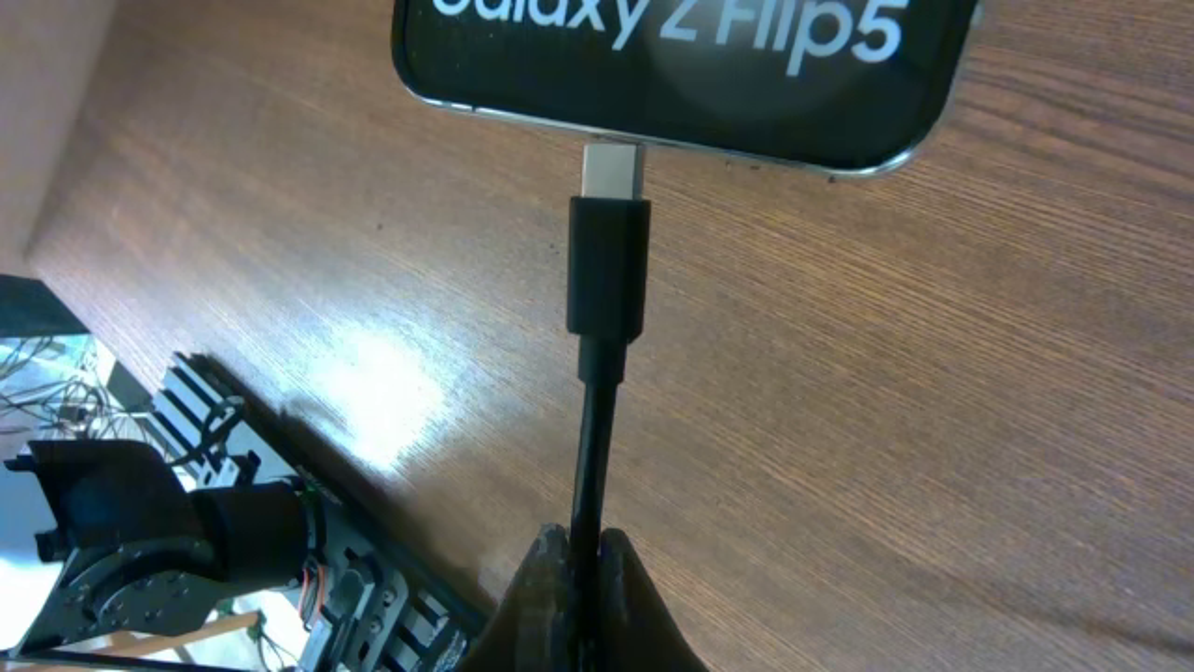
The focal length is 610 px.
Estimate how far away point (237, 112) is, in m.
0.514
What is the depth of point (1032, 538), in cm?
23.6
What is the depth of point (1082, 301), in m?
0.238
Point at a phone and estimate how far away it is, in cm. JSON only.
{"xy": [806, 83], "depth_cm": 6.6}
